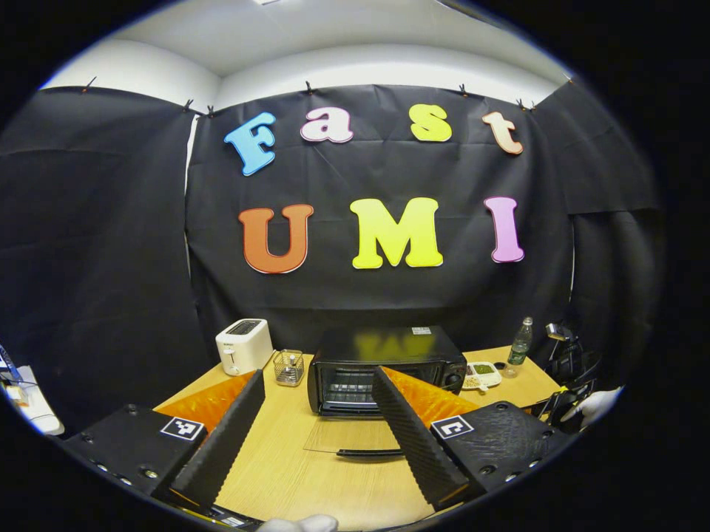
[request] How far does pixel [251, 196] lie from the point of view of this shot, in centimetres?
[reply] 91.4
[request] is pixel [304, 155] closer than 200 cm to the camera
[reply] yes
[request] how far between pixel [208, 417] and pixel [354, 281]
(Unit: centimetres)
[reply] 82.7
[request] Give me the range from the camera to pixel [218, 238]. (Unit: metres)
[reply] 0.891
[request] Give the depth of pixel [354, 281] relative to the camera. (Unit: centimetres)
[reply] 89.3
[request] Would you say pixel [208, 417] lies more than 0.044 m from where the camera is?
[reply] yes
